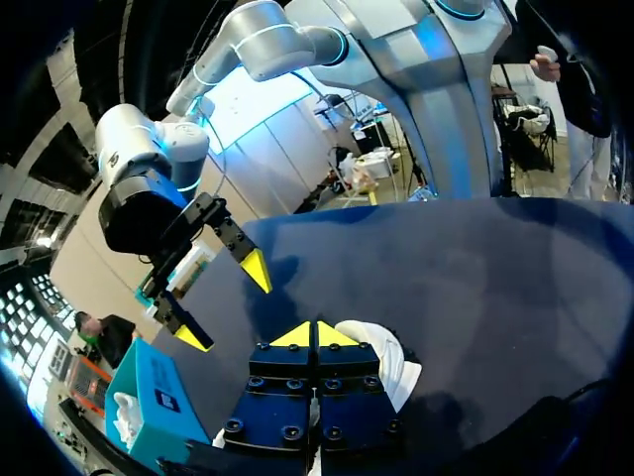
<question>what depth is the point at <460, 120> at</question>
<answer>I'd estimate 425 millimeters.</answer>
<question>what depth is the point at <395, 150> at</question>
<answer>I'd estimate 2634 millimeters.</answer>
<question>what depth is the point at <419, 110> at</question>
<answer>I'd estimate 502 millimeters.</answer>
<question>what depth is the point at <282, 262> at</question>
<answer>I'd estimate 541 millimeters.</answer>
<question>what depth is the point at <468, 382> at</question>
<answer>I'd estimate 148 millimeters.</answer>
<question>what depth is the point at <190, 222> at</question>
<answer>I'd estimate 169 millimeters.</answer>
